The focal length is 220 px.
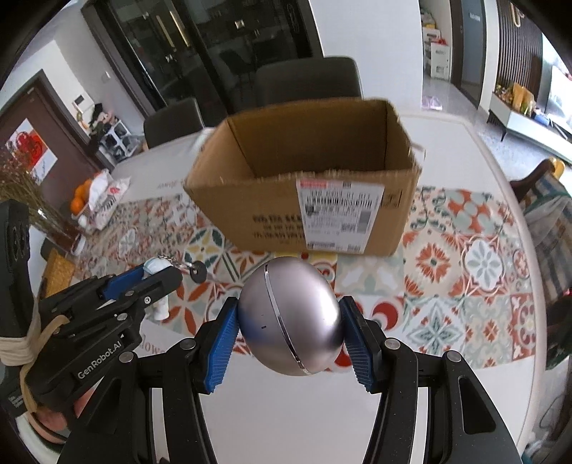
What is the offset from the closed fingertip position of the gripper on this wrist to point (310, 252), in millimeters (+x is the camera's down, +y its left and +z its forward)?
(-27, -28, 170)

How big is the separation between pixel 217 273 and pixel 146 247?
0.222 m

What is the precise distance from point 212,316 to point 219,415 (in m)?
0.147

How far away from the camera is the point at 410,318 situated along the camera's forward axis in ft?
0.753

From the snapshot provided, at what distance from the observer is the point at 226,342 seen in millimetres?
89

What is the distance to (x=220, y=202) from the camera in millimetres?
223

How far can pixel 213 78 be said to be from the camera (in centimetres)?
118.5

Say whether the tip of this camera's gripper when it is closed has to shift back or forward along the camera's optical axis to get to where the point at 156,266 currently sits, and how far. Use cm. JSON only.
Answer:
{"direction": "forward", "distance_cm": 2.0}

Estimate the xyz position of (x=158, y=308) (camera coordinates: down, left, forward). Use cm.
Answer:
(5.3, 10.9, 15.5)

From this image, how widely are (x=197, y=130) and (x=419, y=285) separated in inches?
31.75

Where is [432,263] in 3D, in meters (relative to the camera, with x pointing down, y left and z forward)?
(0.024, -0.194, 0.253)

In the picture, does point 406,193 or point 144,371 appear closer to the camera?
point 144,371

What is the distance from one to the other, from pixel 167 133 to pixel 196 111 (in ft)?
0.612

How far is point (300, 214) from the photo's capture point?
220mm

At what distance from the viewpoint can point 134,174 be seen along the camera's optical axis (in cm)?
65.0

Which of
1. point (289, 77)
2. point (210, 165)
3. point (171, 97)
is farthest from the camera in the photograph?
point (171, 97)

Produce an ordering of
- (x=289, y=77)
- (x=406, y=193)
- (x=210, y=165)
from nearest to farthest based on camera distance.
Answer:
(x=406, y=193) → (x=210, y=165) → (x=289, y=77)

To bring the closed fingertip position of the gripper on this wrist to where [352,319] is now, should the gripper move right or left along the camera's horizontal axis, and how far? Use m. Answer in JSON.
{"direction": "right", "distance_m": 0.028}

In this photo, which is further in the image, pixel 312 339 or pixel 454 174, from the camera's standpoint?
pixel 454 174

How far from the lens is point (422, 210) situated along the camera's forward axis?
0.967 ft

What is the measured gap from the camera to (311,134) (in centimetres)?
28.2

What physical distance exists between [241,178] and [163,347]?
304mm

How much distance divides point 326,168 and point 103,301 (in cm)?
33.9

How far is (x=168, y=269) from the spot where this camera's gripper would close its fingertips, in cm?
9.4

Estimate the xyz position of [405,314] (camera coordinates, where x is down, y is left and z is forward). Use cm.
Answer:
(8.5, -14.2, 23.3)

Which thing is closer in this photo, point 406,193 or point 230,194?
point 406,193

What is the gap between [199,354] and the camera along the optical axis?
7.2 cm
